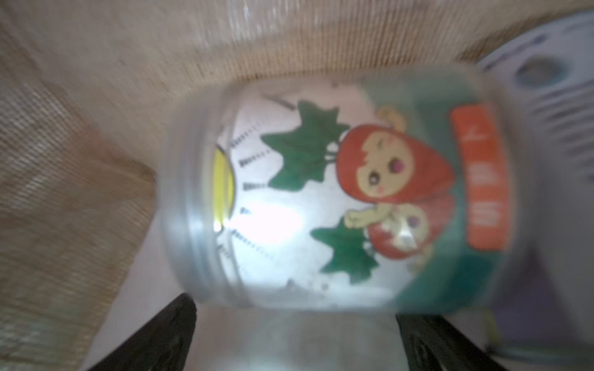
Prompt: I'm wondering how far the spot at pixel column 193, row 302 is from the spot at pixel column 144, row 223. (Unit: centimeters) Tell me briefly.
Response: Roughly 9.6 cm.

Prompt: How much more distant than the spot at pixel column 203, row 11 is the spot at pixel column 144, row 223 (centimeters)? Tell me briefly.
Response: Roughly 8.8 cm farther from the camera.

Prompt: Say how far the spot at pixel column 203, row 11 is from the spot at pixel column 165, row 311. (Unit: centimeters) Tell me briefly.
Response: 10.2 cm or so.

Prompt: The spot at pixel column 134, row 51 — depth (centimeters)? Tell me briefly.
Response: Roughly 8.2 cm.

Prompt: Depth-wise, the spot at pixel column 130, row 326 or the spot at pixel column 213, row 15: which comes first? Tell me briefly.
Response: Should be the spot at pixel column 213, row 15.

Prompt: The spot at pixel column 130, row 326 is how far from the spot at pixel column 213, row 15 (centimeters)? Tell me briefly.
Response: Looks like 18.7 cm.

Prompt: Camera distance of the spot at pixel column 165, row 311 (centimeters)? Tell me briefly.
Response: About 7.9 cm from the camera.

